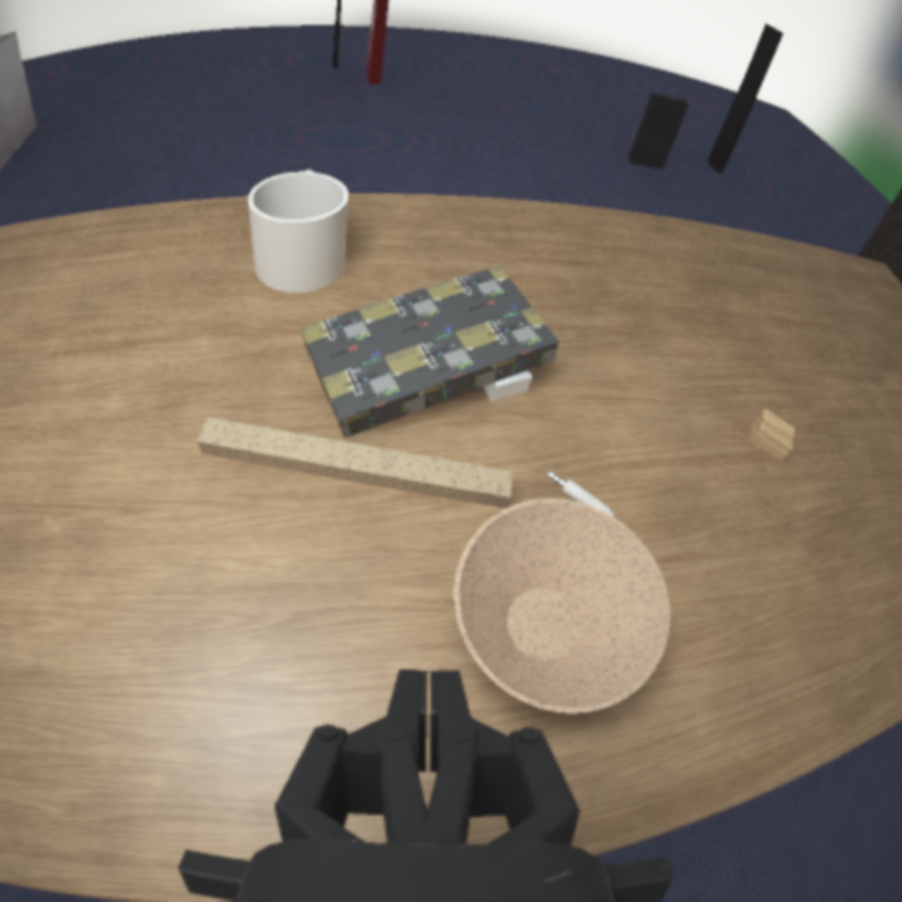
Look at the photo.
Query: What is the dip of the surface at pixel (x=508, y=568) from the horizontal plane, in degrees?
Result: 48
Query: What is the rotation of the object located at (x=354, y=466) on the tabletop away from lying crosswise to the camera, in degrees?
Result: 6
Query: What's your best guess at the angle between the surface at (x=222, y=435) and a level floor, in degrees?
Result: 2
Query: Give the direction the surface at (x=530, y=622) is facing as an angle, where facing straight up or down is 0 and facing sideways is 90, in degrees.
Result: 0
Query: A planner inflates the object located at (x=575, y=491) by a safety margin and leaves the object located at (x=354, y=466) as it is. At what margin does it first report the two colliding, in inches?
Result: 1.1
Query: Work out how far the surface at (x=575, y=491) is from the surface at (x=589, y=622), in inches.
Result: 3.5
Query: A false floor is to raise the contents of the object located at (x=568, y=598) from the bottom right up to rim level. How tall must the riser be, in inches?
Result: 1.7
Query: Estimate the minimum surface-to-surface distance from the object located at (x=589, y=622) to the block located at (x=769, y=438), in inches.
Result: 7.6
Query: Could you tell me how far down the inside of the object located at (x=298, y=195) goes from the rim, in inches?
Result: 2.4
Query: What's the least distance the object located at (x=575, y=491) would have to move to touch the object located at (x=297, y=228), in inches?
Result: 9.4
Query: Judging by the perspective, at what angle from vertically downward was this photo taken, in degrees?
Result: 36
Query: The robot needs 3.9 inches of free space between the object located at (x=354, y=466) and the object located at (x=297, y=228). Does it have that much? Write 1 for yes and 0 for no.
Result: 1
